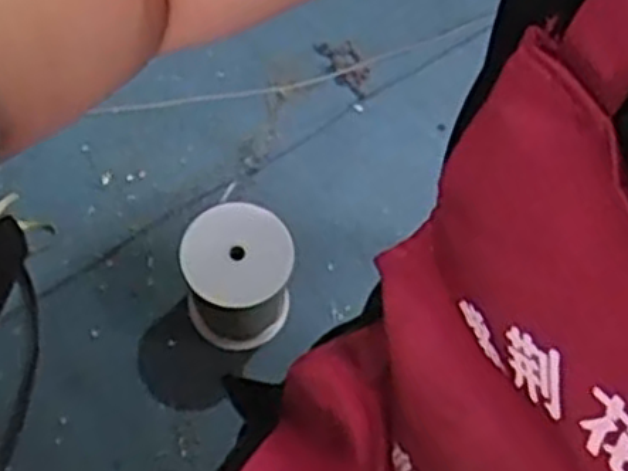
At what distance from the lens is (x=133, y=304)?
118.1cm

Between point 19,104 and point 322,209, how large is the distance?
908mm

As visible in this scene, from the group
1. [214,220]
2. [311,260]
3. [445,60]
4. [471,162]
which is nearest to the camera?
[471,162]

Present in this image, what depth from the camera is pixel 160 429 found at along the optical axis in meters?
1.103

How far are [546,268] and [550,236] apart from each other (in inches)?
0.44

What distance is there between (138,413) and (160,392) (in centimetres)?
5.6

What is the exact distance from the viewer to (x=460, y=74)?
1.347 meters

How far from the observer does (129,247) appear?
47.24 inches

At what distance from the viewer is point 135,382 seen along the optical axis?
113.8 cm

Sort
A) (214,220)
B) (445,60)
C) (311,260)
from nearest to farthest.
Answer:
(214,220)
(311,260)
(445,60)

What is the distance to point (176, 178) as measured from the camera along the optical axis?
3.967 ft

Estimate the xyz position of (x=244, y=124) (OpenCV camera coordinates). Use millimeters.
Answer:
(-92, -148, 1239)

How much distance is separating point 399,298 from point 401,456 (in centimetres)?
7.1

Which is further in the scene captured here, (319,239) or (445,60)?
(445,60)

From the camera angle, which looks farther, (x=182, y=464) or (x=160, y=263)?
(x=160, y=263)

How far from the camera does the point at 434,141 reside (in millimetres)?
1266

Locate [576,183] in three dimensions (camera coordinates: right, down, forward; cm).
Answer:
(7.7, -1.5, 27.6)

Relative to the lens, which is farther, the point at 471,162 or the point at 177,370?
the point at 177,370

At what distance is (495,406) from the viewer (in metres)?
0.370

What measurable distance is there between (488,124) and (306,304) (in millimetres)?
874

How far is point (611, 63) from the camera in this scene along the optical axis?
259 mm

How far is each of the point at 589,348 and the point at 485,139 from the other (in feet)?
0.239

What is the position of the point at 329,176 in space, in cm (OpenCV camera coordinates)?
(2.1, -7.8, 124.8)
